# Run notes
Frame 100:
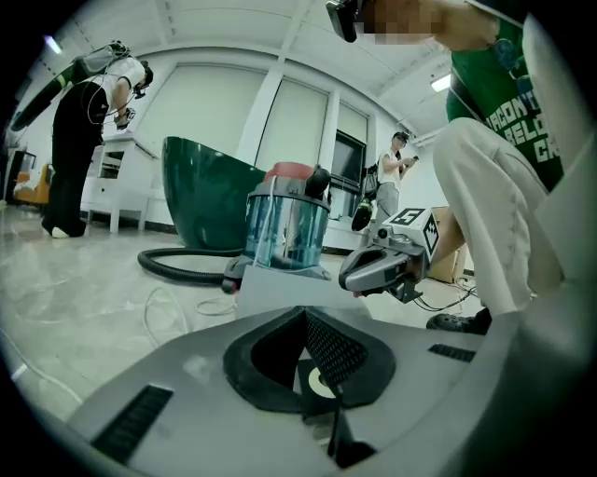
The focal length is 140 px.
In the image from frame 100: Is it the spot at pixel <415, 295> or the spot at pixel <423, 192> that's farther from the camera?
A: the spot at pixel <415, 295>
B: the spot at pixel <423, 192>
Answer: B
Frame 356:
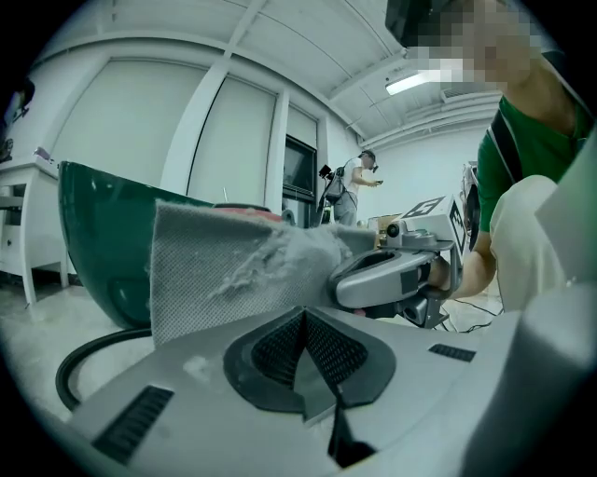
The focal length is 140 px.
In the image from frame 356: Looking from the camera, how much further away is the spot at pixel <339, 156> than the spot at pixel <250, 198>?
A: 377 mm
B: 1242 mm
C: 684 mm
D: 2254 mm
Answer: C
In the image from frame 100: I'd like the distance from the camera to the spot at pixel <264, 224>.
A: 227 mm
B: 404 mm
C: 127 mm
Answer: B
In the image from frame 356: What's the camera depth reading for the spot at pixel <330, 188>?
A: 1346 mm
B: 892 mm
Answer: A
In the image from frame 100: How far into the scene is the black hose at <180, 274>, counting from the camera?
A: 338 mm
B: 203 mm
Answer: A
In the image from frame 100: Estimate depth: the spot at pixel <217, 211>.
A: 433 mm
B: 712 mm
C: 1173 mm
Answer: B
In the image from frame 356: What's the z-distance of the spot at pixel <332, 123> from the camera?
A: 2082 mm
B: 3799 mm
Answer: A
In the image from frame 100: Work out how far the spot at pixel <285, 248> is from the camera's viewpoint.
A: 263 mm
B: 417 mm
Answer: B
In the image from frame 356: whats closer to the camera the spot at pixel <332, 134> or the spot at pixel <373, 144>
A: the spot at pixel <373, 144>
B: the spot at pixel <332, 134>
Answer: B
